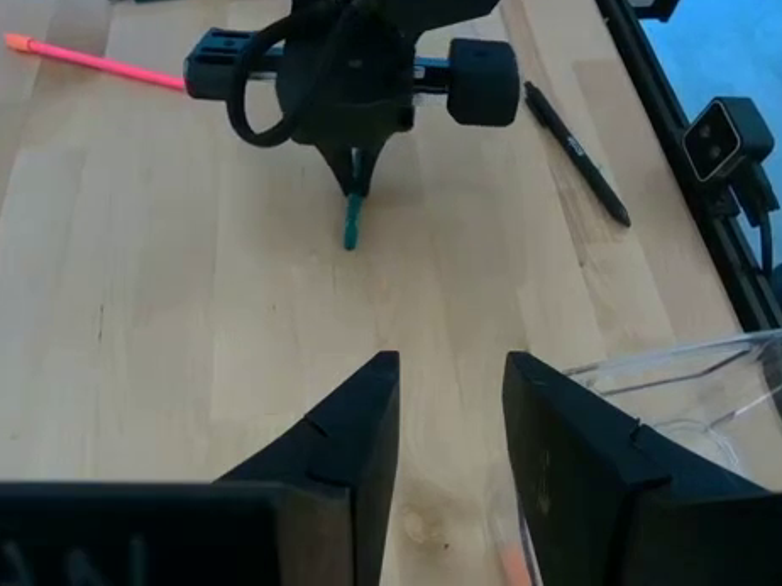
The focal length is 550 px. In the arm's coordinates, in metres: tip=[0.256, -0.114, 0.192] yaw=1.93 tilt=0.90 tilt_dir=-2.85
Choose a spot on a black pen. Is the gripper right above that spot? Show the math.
Black pen: at (540, 105)
Where the gripper would land: (395, 528)
Error right in the picture ≈ 0.110 m
Error up in the picture ≈ 0.302 m
Picture right, in the arm's axes = (cos(yaw), sin(yaw)) = (cos(1.93), sin(1.93)) = (-0.352, 0.936)
Picture up, in the arm's axes = (-sin(yaw), cos(yaw)) = (-0.936, -0.352)
Move = error right · picture right + error up · picture up = 0.110 · (-0.352, 0.936) + 0.302 · (-0.936, -0.352) = (-0.321, -0.003) m
Goal = tip + move = (0.256, -0.114) + (-0.321, -0.003) = (-0.065, -0.117) m
Length of the move = √((-0.321)² + (-0.003)²) = 0.321 m
Lined up (within 0.02 m)? 0.321 ≥ 0.02, so no
